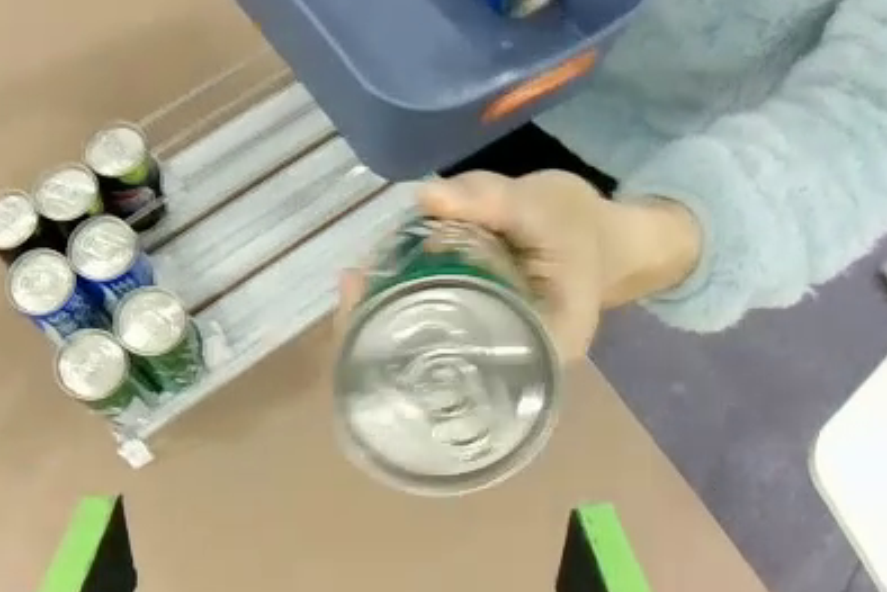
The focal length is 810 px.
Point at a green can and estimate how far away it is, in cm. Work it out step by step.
Pixel: (156, 329)
Edge pixels: (132, 357), (190, 319)
Size in the image = √((190 − 132)² + (357 − 319)²) = 69 px
Physical size ≈ 5.0 cm
Depth = focal length × physical size ÷ size in the image = 810 × 5.0 ÷ 69 = 58.7 cm
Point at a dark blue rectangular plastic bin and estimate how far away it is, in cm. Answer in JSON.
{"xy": [419, 73], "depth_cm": 49.9}
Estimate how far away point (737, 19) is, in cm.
50.3
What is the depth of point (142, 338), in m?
0.563
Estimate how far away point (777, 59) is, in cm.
50.7
